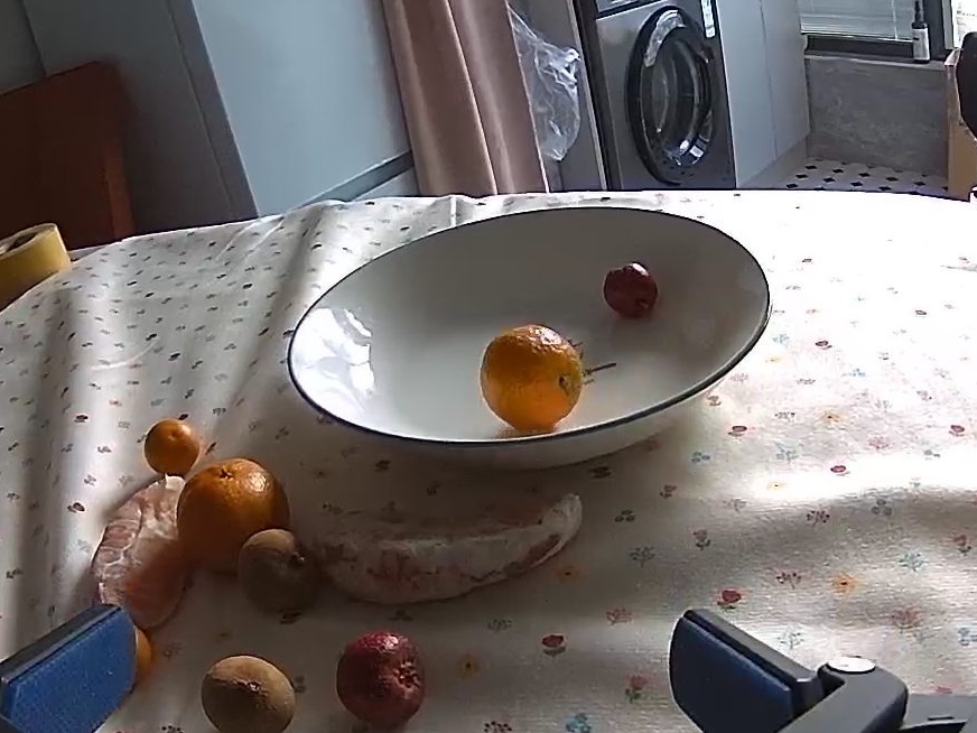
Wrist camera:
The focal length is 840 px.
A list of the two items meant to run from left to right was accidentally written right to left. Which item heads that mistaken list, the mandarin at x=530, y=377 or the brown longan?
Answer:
the mandarin
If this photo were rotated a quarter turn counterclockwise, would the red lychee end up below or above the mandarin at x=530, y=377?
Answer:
below
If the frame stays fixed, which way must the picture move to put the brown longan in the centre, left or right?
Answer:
right
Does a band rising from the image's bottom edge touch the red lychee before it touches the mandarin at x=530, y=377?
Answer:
yes
